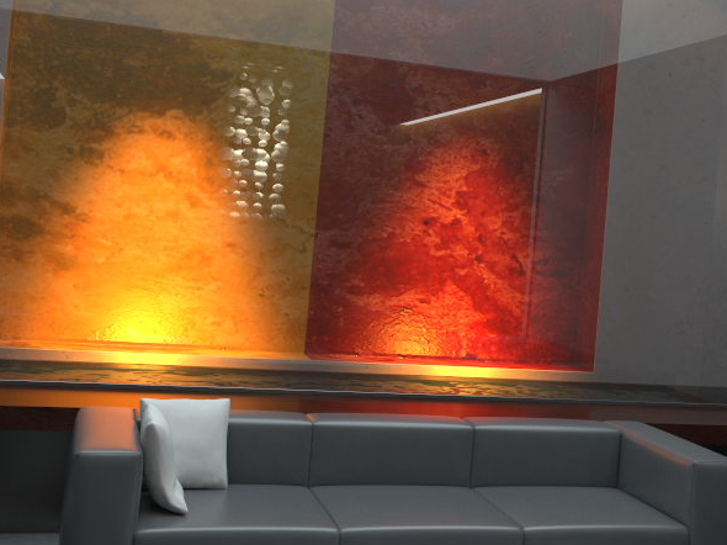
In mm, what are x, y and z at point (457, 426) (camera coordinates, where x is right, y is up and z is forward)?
(437, -705, 5078)

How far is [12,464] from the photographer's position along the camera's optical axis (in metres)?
5.23

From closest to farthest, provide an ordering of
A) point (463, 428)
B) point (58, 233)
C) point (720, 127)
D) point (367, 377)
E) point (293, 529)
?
point (293, 529), point (463, 428), point (58, 233), point (367, 377), point (720, 127)

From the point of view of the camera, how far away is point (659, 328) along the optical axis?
6.48 metres

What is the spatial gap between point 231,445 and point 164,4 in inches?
92.6

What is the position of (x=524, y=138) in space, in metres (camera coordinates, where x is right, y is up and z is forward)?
(0.92, 0.77, 6.20)

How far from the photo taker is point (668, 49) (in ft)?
20.9

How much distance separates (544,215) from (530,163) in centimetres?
31

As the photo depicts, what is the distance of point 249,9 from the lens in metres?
5.80

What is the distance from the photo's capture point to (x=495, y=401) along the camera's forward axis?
624 cm

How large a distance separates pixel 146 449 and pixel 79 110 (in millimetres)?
2127

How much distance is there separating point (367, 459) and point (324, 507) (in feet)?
1.44

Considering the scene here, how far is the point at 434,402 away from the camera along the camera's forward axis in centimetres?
604

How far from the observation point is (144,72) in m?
5.70

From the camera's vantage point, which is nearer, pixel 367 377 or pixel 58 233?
pixel 58 233

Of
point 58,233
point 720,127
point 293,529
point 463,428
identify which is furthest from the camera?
point 720,127

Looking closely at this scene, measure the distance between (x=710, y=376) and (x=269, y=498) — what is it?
3.20m

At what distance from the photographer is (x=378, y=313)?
607 centimetres

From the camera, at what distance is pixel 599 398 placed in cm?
641

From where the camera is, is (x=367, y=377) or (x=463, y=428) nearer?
(x=463, y=428)

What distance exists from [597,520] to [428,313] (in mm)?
1859

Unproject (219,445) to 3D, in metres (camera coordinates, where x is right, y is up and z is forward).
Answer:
(-0.59, -0.72, 4.70)

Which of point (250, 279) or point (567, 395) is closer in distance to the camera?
point (250, 279)
